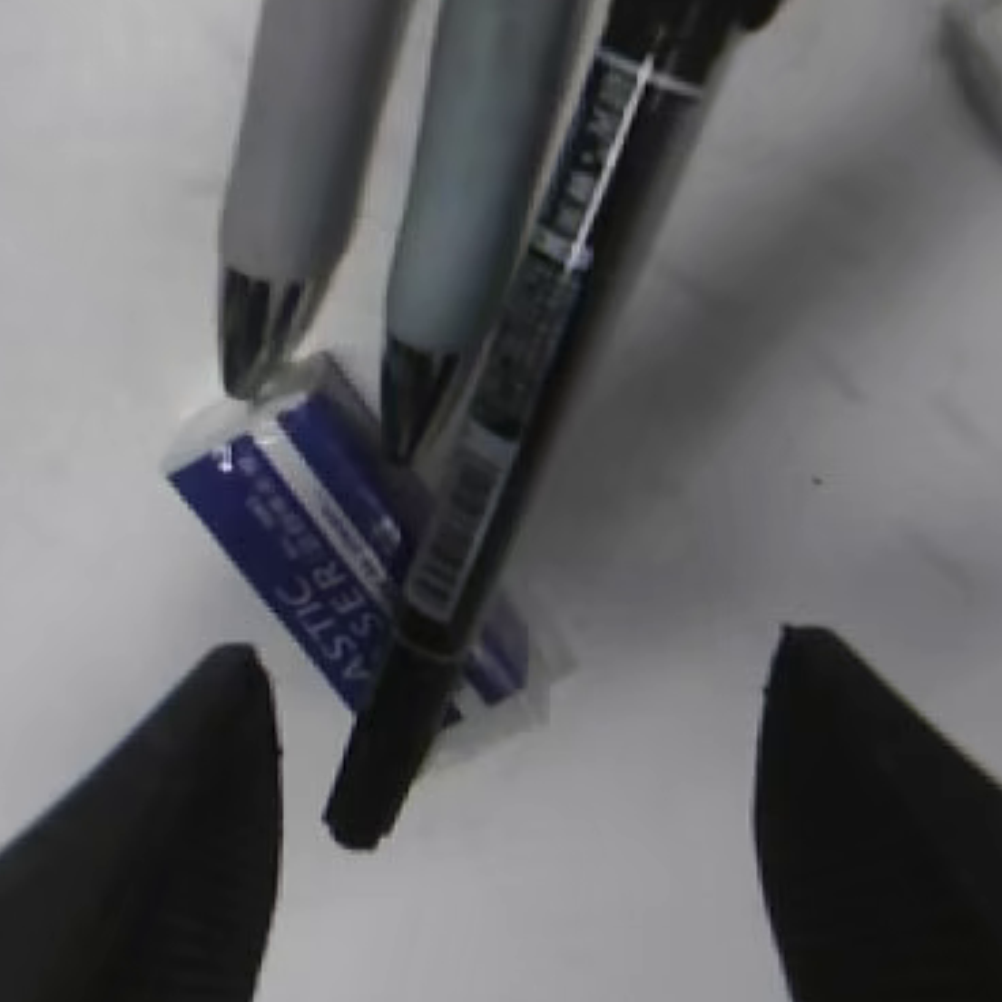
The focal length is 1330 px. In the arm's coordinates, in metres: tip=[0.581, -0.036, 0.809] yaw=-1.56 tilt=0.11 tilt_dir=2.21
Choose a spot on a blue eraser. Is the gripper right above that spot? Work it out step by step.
Blue eraser: at (355, 559)
Going straight down, the gripper lands at: (543, 526)
Gap right in the image ≈ -0.020 m
Gap up in the image ≈ 0.001 m
Image right, in the arm's axes = (cos(yaw), sin(yaw)) = (cos(-1.56), sin(-1.56)) = (0.011, -1.000)
Image up, in the arm's axes = (-sin(yaw), cos(yaw)) = (1.000, 0.011)
Move = gap right × image right + gap up × image up = -0.020 × (0.011, -1.000) + 0.001 × (1.000, 0.011) = (0.001, 0.020) m
New position = tip + move = (0.581, -0.036) + (0.001, 0.020) = (0.582, -0.016) m
Distance to move = √(0.001² + 0.020²) = 0.02002 m
Lined up (within 0.02 m)? 0.02002 ≥ 0.02, so no
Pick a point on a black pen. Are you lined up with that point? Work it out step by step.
Black pen: at (529, 379)
Going straight down, the gripper lands at: (543, 526)
Gap right in the image ≈ -0.001 m
Gap up in the image ≈ 0.024 m
Image right, in the arm's axes = (cos(yaw), sin(yaw)) = (cos(-1.56), sin(-1.56)) = (0.011, -1.000)
Image up, in the arm's axes = (-sin(yaw), cos(yaw)) = (1.000, 0.011)
Move = gap right × image right + gap up × image up = -0.001 × (0.011, -1.000) + 0.024 × (1.000, 0.011) = (0.024, 0.001) m
New position = tip + move = (0.581, -0.036) + (0.024, 0.001) = (0.605, -0.035) m
Distance to move = √(0.024² + 0.001²) = 0.024 m
Lined up (within 0.02 m)? 0.024 ≥ 0.02, so no
